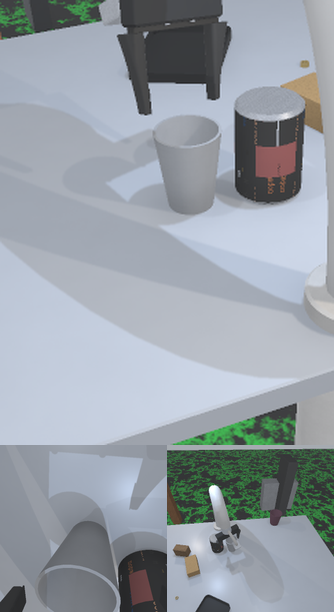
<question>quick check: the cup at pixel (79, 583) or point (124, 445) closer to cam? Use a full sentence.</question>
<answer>Comparing how far the cup at pixel (79, 583) and point (124, 445) are from the camera, the nearer is point (124, 445).</answer>
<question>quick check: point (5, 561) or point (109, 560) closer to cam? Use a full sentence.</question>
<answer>Comparing how far point (5, 561) and point (109, 560) are from the camera, the nearer is point (109, 560).</answer>
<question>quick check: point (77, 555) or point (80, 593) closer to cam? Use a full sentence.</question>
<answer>Comparing how far point (77, 555) and point (80, 593) are from the camera, the nearer is point (77, 555).</answer>
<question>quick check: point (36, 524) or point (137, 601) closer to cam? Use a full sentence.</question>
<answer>Comparing how far point (36, 524) and point (137, 601) are from the camera, the nearer is point (137, 601).</answer>
